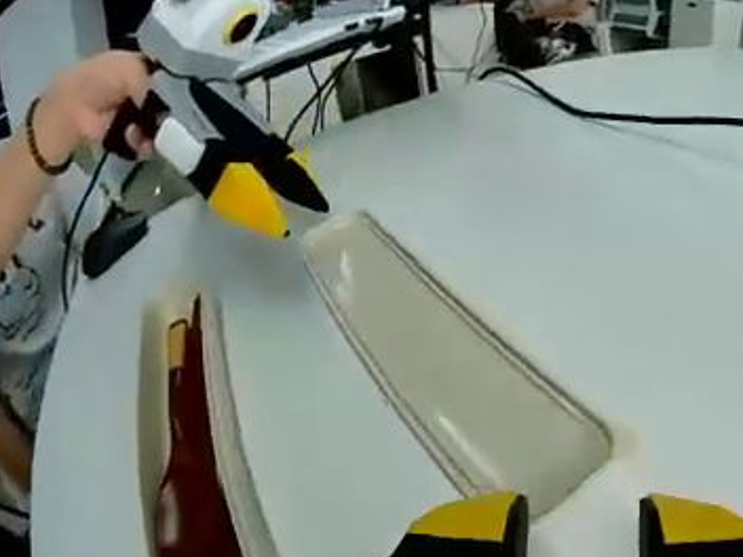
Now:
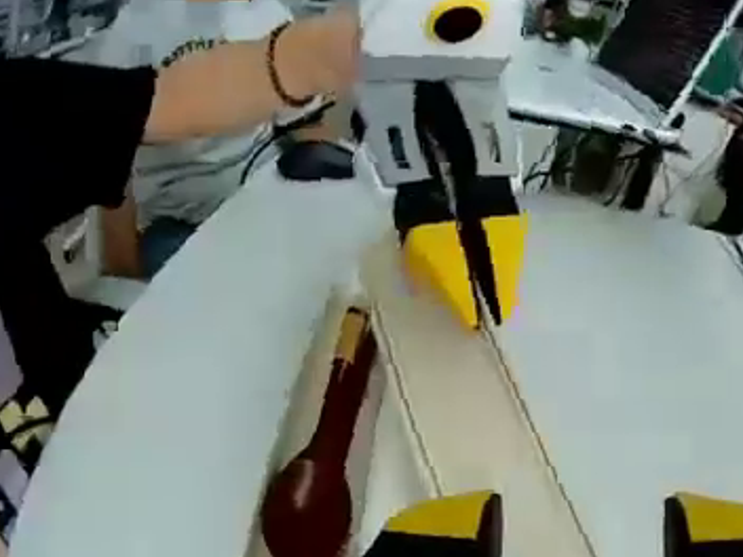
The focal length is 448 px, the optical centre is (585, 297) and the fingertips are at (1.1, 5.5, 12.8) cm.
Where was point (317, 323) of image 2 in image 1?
[143, 340]
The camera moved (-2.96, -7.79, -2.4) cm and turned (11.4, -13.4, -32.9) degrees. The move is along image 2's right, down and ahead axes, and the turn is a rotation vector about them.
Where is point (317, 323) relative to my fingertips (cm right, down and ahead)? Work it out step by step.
Same point in image 1: (143, 340)
Lens distortion: too large to triangulate
Depth by eye ≈ 24.7 cm
Right of the camera ≈ -17.0 cm
Down from the camera ≈ 1.7 cm
Offset = (right, down, depth) - fingertips = (-17.0, 1.7, 24.7) - (1.1, 5.5, 12.8) = (-18.1, -3.8, 11.9) cm
Between the fingers? no
